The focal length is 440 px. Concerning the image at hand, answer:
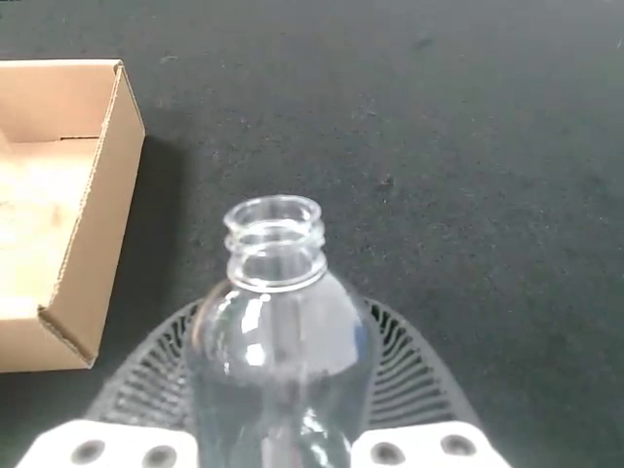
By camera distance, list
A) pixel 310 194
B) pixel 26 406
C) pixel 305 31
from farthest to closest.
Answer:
pixel 305 31 > pixel 310 194 > pixel 26 406

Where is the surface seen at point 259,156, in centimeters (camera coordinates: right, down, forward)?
(-2.7, -4.2, 25.6)

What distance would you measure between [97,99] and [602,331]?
10.81 inches

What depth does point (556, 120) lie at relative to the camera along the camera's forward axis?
0.877 ft

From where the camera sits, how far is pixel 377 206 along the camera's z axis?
0.764 feet

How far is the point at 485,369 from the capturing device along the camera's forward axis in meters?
0.185

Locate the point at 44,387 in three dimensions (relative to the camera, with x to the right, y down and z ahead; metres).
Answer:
(-0.107, 0.065, 0.181)

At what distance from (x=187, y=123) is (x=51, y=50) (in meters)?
0.140

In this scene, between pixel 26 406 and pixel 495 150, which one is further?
pixel 495 150

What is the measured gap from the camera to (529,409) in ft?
0.579

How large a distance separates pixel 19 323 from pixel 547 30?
358mm

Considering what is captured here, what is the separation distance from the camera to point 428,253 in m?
0.216

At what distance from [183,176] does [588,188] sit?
22.1 centimetres

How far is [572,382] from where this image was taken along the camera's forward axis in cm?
18.2

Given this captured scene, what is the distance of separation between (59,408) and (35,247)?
3.40 inches

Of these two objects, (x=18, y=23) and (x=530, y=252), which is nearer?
(x=530, y=252)

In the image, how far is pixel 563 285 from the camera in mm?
206

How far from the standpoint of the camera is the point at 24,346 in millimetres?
161

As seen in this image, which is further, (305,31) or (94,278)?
(305,31)

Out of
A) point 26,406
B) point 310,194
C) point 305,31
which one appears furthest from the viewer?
point 305,31

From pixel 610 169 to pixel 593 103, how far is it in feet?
0.172

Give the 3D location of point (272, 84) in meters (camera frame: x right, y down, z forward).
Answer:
(-0.022, -0.095, 0.292)

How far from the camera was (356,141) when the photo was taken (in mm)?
260
